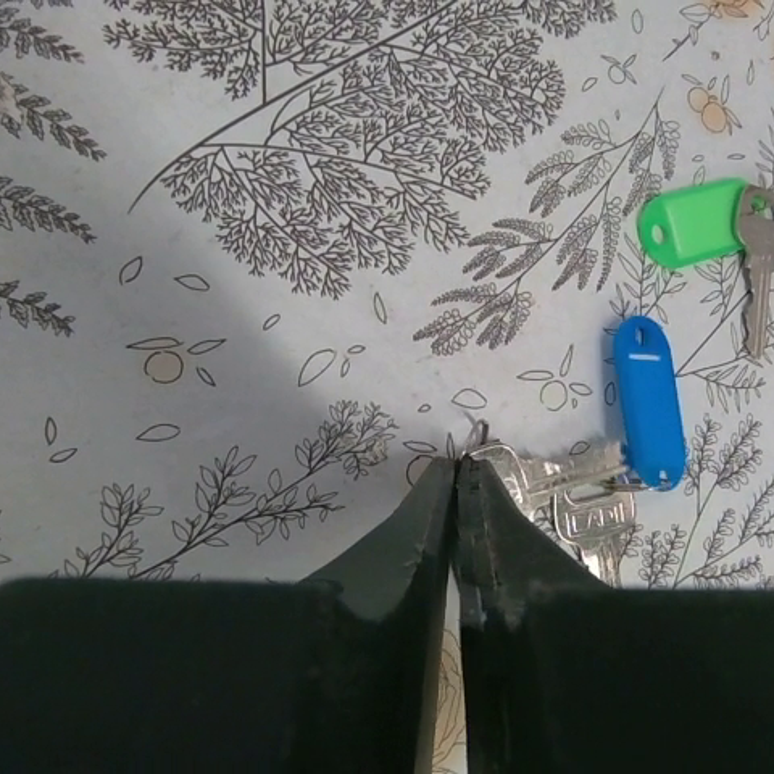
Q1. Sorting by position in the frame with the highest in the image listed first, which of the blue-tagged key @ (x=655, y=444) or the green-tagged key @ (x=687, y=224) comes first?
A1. the green-tagged key

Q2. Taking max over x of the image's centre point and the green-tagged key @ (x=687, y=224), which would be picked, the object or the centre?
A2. the object

